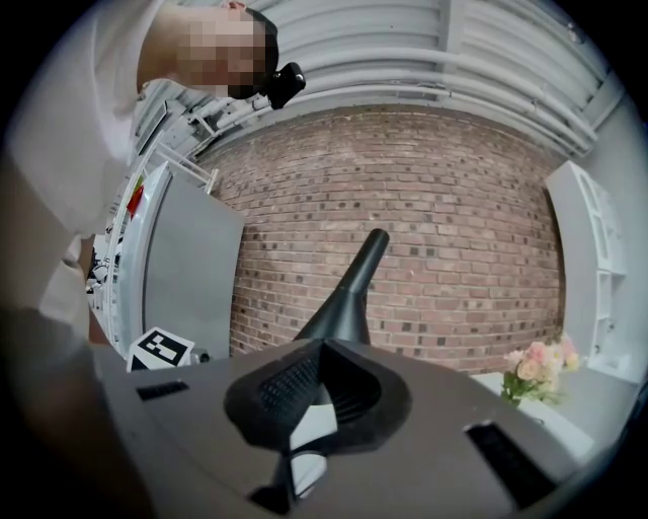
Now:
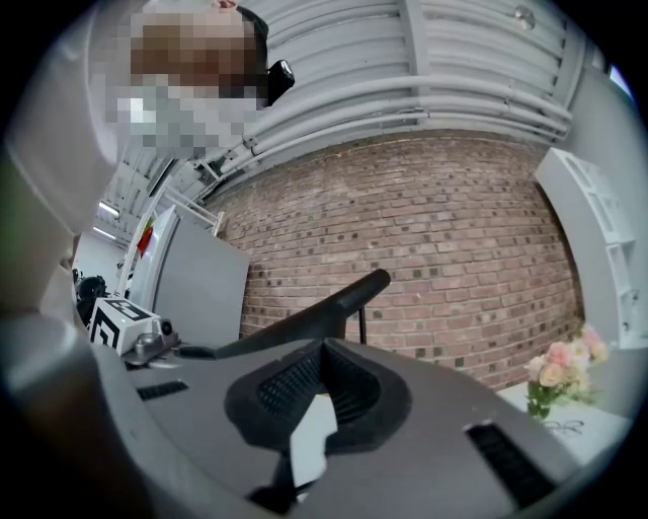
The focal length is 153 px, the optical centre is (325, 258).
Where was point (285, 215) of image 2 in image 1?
[284, 176]
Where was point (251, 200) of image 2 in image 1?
[248, 157]
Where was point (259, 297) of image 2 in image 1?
[253, 260]
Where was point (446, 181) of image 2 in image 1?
[456, 165]
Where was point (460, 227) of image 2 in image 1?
[462, 213]
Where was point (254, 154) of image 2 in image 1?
[255, 109]
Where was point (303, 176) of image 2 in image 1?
[307, 136]
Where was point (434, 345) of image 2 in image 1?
[420, 321]
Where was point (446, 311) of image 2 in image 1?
[435, 292]
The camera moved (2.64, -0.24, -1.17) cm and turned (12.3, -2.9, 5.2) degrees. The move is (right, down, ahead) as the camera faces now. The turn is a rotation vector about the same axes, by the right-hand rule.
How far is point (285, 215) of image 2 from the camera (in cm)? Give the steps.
In image 1: (284, 176)
Lens distortion: too large to triangulate
Depth by eye: about 106.4 cm
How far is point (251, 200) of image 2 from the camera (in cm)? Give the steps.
In image 1: (248, 157)
Lens distortion: too large to triangulate
Depth by eye: about 132.2 cm
